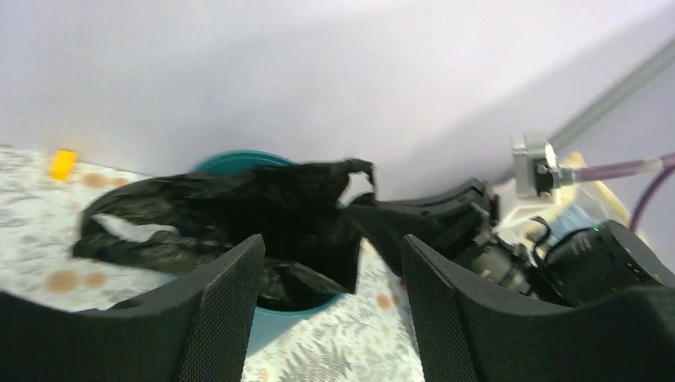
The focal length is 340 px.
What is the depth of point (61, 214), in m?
0.56
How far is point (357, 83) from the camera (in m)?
0.62
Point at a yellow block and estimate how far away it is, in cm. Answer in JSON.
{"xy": [64, 158], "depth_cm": 60.1}
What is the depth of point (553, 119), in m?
0.79
